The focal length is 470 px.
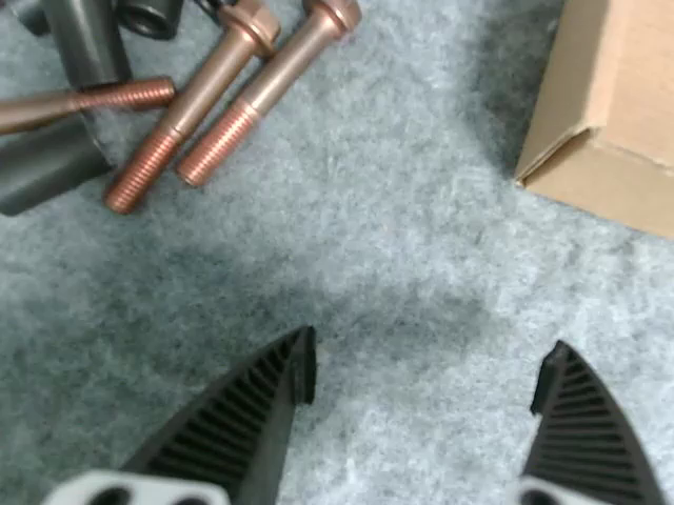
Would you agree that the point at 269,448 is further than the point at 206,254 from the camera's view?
No

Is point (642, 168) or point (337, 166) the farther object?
point (337, 166)

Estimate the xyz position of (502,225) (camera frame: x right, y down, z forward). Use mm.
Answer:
(46, -8, 142)

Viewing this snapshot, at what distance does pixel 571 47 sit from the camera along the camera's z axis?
0.429 ft

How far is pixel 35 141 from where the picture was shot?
0.124m

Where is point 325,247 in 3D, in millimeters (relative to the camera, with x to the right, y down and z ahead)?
(-7, -2, 138)

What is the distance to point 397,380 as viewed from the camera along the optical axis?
132mm

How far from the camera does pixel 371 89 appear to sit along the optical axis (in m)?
0.147

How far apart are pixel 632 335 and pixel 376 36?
119 mm

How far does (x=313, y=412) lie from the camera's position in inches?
5.11

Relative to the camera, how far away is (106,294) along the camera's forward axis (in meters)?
0.132

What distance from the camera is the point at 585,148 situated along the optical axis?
0.109 meters

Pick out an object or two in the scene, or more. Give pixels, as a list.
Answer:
- cardboard box (611,116)

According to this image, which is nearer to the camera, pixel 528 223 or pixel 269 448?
pixel 269 448

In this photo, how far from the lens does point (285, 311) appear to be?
134 millimetres

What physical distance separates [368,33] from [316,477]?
0.434 feet

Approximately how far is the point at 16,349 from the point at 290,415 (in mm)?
79
